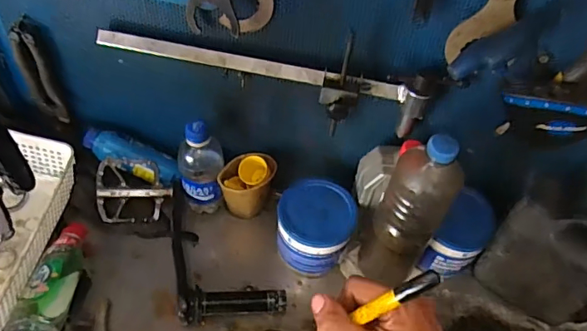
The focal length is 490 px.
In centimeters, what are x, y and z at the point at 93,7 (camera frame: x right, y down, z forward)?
(-23.4, -18.5, 57.4)

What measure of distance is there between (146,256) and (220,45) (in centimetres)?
30.0

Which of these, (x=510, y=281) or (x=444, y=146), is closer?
(x=444, y=146)

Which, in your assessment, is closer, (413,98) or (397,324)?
(397,324)

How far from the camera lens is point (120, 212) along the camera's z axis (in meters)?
0.706

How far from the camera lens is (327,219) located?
0.642 metres

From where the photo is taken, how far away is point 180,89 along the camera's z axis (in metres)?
0.671

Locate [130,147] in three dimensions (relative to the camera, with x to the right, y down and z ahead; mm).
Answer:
(-239, -26, 718)

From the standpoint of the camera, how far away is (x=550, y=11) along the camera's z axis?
451mm

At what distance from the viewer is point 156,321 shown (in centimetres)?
62.2

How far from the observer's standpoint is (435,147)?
493mm

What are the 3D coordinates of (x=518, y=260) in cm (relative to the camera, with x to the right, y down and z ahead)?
(28.4, 12.0, 61.9)

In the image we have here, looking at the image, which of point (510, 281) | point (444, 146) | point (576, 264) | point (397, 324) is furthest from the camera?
point (510, 281)

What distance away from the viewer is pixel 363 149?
2.176 feet

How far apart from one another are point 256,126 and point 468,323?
0.393 meters

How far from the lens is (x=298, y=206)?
653mm

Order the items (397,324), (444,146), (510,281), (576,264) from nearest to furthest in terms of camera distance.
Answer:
(397,324)
(444,146)
(576,264)
(510,281)

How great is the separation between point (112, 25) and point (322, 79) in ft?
0.849

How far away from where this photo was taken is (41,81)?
2.188ft

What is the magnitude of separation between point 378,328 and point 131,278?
15.56 inches

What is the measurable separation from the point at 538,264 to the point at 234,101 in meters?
0.443

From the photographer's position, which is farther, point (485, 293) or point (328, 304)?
point (485, 293)

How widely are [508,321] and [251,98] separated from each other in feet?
1.492
